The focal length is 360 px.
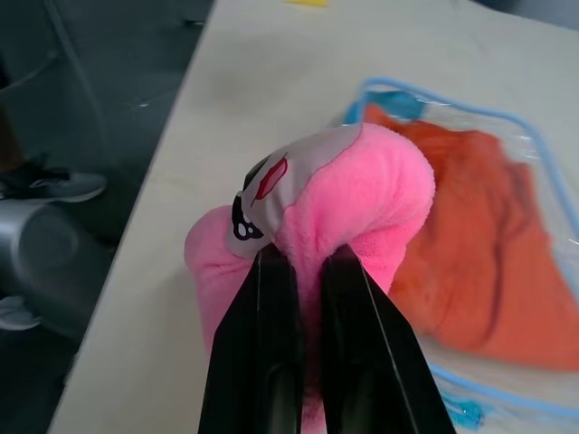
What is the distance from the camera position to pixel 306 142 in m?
0.092

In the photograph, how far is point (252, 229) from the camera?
0.100 metres

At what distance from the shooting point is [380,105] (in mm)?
287

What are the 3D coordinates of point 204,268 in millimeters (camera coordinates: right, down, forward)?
(-27, 17, 120)

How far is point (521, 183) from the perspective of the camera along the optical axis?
268mm

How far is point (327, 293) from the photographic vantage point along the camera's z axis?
6.9 cm

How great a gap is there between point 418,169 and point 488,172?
0.681ft

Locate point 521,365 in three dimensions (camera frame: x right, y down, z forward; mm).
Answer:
(131, 82, 195)

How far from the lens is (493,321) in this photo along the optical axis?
0.643 feet

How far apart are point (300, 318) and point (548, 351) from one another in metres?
0.202

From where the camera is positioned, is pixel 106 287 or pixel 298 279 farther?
pixel 106 287

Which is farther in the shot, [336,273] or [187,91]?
[187,91]

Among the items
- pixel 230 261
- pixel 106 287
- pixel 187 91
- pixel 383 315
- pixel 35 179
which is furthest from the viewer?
pixel 35 179

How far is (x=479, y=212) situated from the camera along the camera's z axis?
0.238m

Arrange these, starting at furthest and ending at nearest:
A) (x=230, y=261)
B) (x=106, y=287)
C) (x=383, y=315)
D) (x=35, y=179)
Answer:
(x=35, y=179), (x=106, y=287), (x=230, y=261), (x=383, y=315)

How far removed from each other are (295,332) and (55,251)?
1.223 ft

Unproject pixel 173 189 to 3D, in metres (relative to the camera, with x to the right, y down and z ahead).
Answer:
(-0.074, -0.019, 0.238)

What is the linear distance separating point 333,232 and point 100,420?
0.140 meters

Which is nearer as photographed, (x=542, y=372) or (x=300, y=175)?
(x=300, y=175)

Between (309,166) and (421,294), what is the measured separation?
0.139 meters

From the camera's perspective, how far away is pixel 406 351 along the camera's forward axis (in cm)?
6.2

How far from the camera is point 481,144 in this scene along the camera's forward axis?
0.270 m

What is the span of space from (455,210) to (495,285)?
5.2cm
